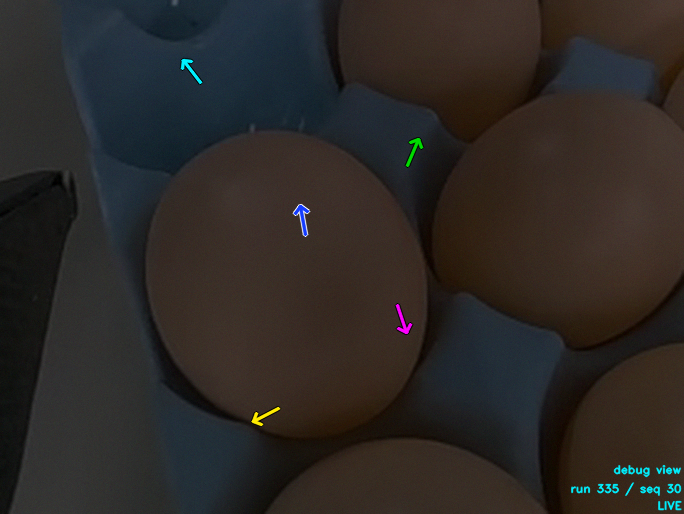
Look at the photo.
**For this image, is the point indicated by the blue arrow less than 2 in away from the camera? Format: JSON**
{"estimate": false}

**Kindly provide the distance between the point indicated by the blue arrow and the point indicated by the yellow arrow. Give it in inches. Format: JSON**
{"estimate_in": 1.2}

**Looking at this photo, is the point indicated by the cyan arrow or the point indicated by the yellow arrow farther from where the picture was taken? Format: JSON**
{"estimate": "point indicated by the cyan arrow"}

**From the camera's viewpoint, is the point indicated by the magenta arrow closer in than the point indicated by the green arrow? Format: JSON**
{"estimate": true}

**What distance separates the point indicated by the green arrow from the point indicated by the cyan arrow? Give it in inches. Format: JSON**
{"estimate_in": 2.2}

